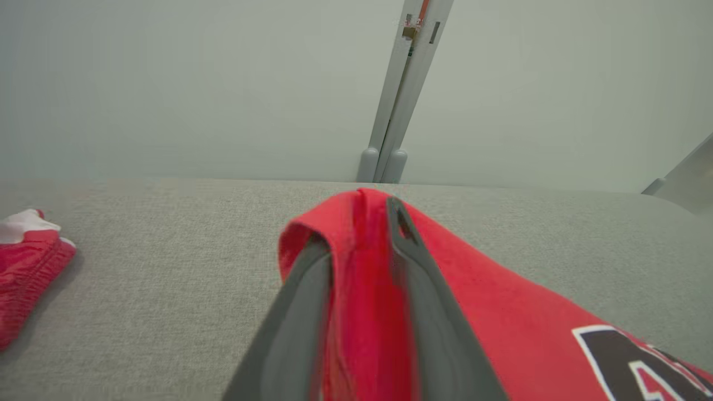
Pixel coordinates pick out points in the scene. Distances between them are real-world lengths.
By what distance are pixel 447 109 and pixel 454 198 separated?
0.920 feet

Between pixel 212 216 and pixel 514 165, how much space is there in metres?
0.68

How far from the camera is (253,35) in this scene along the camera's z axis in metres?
0.43

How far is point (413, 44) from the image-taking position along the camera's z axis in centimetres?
46.6

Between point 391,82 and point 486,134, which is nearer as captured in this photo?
point 391,82

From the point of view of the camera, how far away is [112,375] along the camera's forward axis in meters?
0.14

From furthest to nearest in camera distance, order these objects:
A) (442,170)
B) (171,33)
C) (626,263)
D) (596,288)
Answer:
(442,170) > (171,33) > (626,263) > (596,288)

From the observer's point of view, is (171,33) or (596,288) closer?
(596,288)

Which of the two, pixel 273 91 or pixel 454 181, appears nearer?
pixel 273 91

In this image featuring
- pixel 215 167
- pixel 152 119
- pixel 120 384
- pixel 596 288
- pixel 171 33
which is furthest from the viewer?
pixel 215 167

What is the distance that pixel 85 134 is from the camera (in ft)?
1.65

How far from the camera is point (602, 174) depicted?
72.9 cm

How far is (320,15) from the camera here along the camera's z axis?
0.42m

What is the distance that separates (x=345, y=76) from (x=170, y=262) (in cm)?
40.4

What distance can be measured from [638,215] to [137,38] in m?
0.84

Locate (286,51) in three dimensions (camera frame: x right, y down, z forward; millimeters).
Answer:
(-115, -232, 447)

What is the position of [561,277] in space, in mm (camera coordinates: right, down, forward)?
(204, 86, 262)

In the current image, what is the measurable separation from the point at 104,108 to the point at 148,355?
527 millimetres

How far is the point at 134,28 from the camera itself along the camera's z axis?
40.0cm

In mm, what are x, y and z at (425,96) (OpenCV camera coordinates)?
(136, -187, 532)

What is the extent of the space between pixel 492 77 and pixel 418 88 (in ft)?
0.47

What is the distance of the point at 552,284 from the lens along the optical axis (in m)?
0.25

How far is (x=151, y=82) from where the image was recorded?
1.496ft
